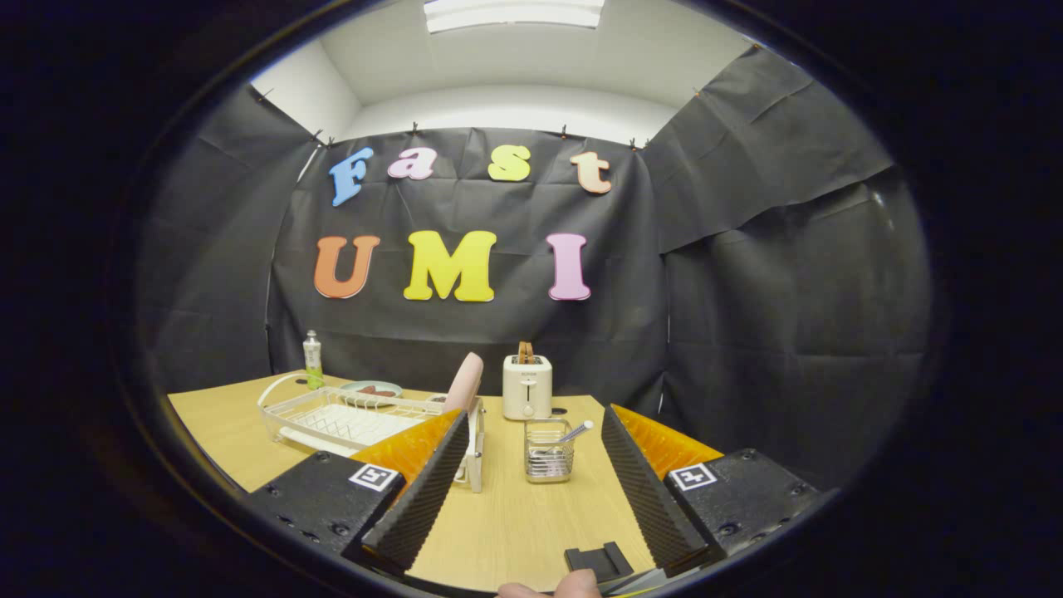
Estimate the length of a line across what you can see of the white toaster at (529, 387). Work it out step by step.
Physical size ≈ 12.0 cm
Edge pixels: (502, 387), (551, 387)
Size in the image = 551 − 502 = 49 px
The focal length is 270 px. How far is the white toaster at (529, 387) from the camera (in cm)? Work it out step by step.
Depth = focal length × physical size ÷ size in the image = 270 × 12.0 ÷ 49 = 66.1 cm
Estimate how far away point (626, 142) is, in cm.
114.3
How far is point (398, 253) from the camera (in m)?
0.920
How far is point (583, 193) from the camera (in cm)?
106.1
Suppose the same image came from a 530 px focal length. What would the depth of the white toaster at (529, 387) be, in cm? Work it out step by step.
Depth = focal length × physical size ÷ size in the image = 530 × 12.0 ÷ 49 = 129.8 cm
